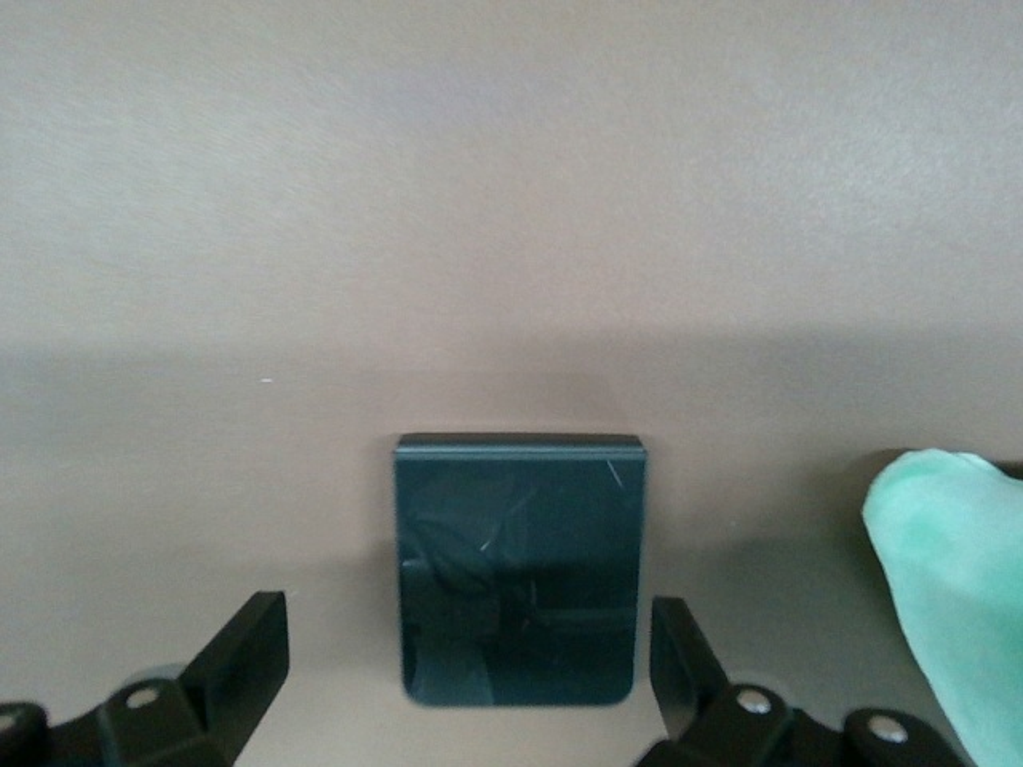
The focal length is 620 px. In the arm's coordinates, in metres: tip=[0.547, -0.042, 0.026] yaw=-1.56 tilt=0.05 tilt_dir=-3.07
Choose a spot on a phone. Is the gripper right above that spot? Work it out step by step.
Phone: at (520, 568)
Going straight down, the gripper lands at: (477, 585)
Offset right in the picture: about 0.013 m
Offset up in the picture: about 0.005 m
Picture right, in the arm's axes = (cos(yaw), sin(yaw)) = (cos(-1.56), sin(-1.56)) = (0.011, -1.000)
Picture up, in the arm's axes = (-sin(yaw), cos(yaw)) = (1.000, 0.011)
Move = offset right * picture right + offset up * picture up = 0.013 * (0.011, -1.000) + 0.005 * (1.000, 0.011) = (0.005, -0.013) m
New position = tip + move = (0.547, -0.042) + (0.005, -0.013) = (0.552, -0.055) m
Distance to move = sqrt(0.005^2 + (-0.013)^2) = 0.014 m
Lined up (within 0.02 m)? 0.014 < 0.02, so yes
